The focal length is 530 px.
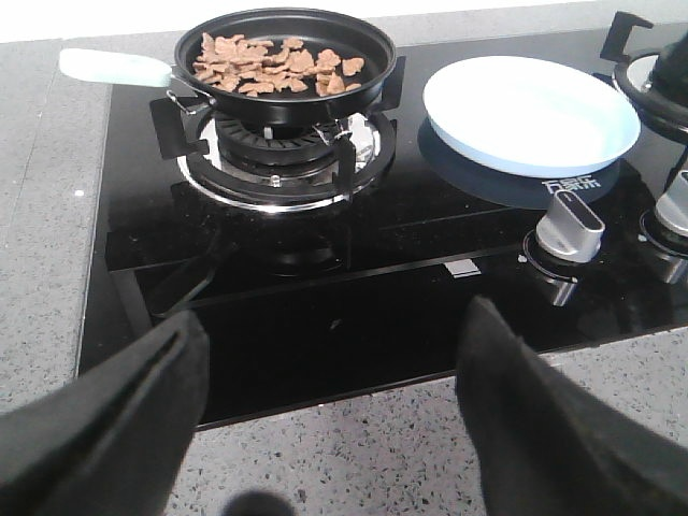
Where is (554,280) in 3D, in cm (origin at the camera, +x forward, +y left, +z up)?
(35.0, -13.8, -3.0)

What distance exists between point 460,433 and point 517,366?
0.20 m

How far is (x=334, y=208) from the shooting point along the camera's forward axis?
1.302 feet

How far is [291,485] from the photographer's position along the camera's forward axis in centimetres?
25.4

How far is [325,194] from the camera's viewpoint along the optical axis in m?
0.39

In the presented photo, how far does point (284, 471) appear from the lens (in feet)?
0.85

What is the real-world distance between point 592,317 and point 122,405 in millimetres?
315

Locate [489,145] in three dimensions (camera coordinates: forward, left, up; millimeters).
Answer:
(453, -124, 76)

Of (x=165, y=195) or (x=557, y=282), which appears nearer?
(x=557, y=282)

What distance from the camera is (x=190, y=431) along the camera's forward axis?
0.10 m

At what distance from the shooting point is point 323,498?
251mm

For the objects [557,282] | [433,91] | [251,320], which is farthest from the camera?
[433,91]

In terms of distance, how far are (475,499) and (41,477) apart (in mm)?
235

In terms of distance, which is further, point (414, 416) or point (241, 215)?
point (241, 215)

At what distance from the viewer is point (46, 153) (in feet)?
1.46

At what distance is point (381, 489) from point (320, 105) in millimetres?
230

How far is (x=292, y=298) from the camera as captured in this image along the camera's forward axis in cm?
33.4

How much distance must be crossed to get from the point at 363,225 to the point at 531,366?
299mm

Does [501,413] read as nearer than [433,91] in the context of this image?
Yes

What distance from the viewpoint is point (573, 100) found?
499 millimetres

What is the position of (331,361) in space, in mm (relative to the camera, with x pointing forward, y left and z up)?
(302, 8, -73)

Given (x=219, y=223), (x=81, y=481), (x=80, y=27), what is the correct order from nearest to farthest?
(x=81, y=481) → (x=219, y=223) → (x=80, y=27)

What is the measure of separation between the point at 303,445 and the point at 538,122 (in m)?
0.36
